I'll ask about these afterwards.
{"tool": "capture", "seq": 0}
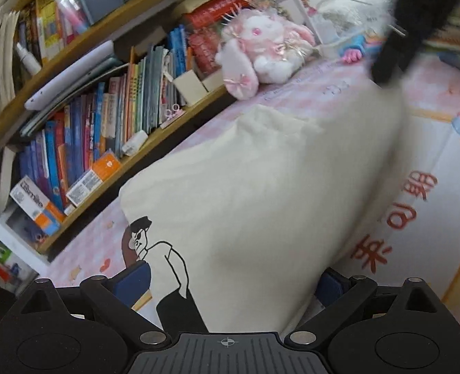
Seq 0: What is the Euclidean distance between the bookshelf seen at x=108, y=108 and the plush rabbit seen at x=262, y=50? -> I get 36.2 cm.
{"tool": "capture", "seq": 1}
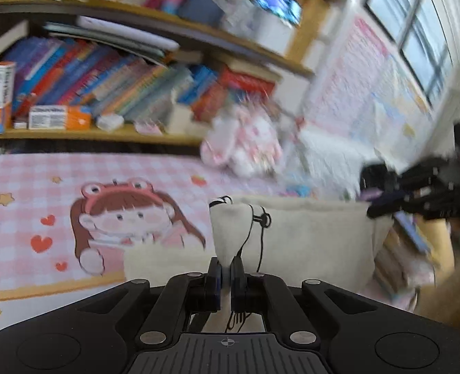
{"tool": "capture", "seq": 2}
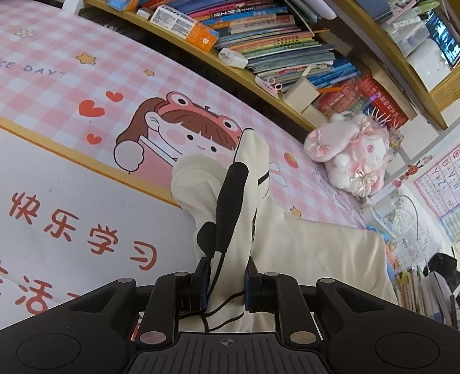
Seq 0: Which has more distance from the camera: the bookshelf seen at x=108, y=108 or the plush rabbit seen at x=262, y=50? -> That's the bookshelf.
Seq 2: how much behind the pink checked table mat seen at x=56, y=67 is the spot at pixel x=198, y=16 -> Approximately 20.2 cm.
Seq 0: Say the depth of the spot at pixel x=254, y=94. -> Depth: 49.0 cm.
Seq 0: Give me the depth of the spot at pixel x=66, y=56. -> Somewhere near 39.1 cm.
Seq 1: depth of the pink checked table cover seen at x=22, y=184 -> Estimated at 33.3 cm.
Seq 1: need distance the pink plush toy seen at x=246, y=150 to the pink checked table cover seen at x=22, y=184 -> ~49.5 cm
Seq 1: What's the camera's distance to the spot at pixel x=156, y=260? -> Roughly 32.1 cm from the viewpoint.
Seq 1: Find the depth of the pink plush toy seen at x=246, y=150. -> 62.1 cm.
